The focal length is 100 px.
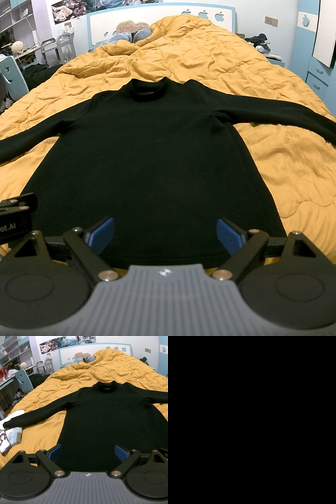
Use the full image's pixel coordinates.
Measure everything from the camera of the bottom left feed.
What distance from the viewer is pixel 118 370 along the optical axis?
2.674 ft

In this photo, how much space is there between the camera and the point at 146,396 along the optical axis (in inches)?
19.13

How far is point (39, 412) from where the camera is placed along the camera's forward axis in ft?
1.708

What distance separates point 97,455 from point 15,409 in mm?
692

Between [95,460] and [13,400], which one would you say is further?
[13,400]

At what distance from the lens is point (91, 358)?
1236 mm

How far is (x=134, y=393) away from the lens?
1.818 feet

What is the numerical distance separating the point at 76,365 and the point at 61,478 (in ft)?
4.546

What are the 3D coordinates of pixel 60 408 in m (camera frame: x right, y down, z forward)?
(-0.131, -0.065, 0.531)

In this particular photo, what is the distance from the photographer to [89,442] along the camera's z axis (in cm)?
33.0

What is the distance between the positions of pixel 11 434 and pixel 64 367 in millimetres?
1608

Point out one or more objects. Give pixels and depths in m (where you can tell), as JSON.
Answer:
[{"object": "black long-sleeved sweater", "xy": [107, 416], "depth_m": 0.435}, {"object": "phone", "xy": [3, 442]}, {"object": "yellow quilt", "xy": [113, 369], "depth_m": 0.825}]

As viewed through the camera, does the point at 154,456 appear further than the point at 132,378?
No

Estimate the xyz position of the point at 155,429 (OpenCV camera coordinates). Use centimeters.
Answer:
(29.5, 3.9, 31.9)

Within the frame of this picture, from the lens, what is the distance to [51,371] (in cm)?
186.4

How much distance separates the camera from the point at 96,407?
50.4 centimetres

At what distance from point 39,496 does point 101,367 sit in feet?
3.568

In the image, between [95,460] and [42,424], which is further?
[42,424]
